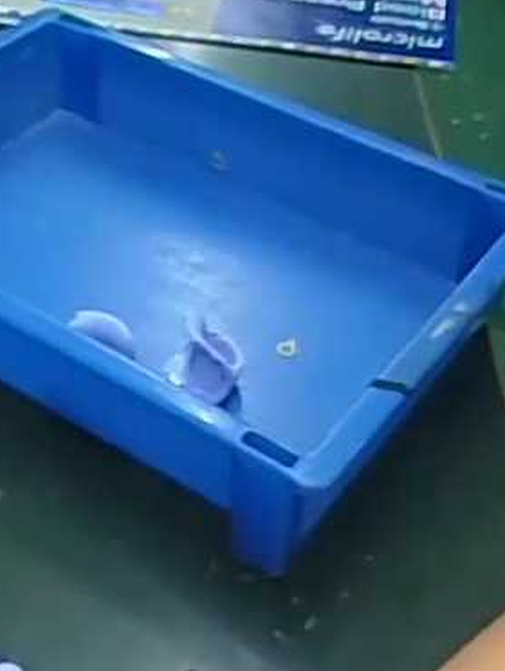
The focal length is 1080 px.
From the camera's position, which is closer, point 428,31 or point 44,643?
point 44,643

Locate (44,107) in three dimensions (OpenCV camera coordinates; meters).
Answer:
(-0.118, -0.128, 0.621)

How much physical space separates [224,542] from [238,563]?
0.035 ft

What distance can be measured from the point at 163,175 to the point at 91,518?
23.7 centimetres

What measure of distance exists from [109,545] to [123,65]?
282mm

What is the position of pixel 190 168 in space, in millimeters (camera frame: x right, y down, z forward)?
(-34, -90, 597)

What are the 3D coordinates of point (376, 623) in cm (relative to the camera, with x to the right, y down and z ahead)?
(4.8, 11.2, 41.4)

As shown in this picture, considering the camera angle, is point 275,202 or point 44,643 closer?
point 44,643

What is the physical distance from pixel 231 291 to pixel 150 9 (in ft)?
1.064

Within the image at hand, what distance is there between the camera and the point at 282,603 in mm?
411

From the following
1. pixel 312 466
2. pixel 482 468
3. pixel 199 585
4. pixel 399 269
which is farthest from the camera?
pixel 399 269

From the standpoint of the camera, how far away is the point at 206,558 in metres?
0.425

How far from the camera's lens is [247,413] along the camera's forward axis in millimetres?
474

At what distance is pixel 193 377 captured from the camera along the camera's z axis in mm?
470

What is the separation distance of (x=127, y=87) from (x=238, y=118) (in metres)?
0.072

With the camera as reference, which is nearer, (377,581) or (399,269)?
(377,581)

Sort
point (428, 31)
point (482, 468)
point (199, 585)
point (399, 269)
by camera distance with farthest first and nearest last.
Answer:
point (428, 31) → point (399, 269) → point (482, 468) → point (199, 585)

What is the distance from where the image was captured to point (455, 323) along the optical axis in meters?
0.433

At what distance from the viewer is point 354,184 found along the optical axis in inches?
21.50

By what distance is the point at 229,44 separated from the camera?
750 mm

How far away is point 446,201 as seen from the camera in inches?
20.49

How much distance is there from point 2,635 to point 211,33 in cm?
48.5

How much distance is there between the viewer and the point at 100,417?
1.457 ft
